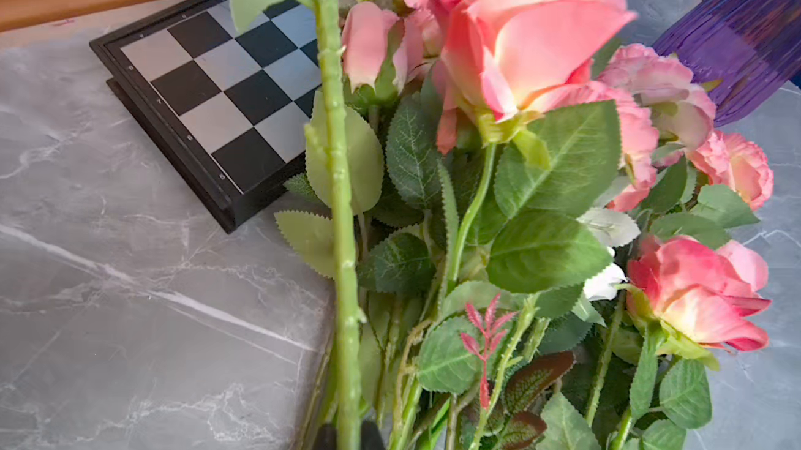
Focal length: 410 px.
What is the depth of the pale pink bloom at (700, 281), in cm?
23.7
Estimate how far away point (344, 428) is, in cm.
8.5
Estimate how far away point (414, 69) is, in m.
0.256
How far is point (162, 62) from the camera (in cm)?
29.5
